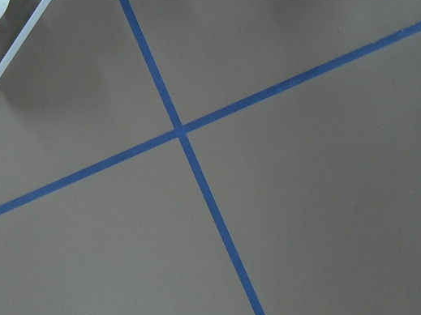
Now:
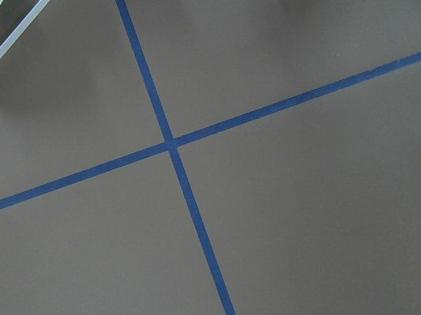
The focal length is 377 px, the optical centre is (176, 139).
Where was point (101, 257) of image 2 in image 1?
[122, 240]
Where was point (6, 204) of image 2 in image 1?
[30, 197]
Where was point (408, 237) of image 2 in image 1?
[418, 206]
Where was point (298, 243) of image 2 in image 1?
[309, 217]
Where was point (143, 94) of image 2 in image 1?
[150, 83]
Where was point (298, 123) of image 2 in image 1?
[304, 101]
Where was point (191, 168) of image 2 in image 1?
[201, 152]
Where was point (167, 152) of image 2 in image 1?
[177, 139]
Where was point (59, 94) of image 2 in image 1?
[70, 89]
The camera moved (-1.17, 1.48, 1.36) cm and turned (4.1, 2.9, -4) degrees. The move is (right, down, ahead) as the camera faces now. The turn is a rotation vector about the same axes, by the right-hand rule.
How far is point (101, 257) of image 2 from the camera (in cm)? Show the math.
Match in image 1: (122, 240)
Lens distortion: small
With the camera's turn undone = (122, 240) rotated by (-4.1, -2.9, 4) degrees = (93, 266)
Disparity in y = 266 − 257 = 9 px, too small to triangulate
Estimated depth ≈ 39.9 cm
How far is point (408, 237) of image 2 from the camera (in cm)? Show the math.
Match in image 1: (418, 206)
Lens distortion: small
With the camera's turn undone = (418, 206) rotated by (-4.1, -2.9, 4) degrees = (390, 248)
Disparity in x = 390 − 408 = -18 px
Pixels from centre = 390 − 176 = 214 px
Depth = (focal length × move right − pixels from centre × move ahead) / disparity = (377 × (-1.17) − 214 × 1.36) / (-18) = (-441.09 − 291.04) / (-18) = -732.13 / (-18) = 40.7 cm
